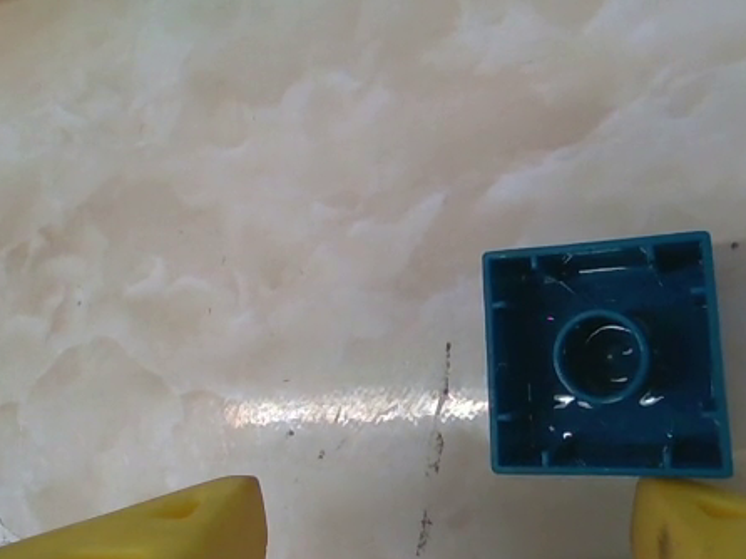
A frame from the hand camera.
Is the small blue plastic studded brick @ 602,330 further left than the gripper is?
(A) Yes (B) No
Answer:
(B) No
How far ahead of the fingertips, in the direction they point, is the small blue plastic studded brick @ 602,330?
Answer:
1.4 cm
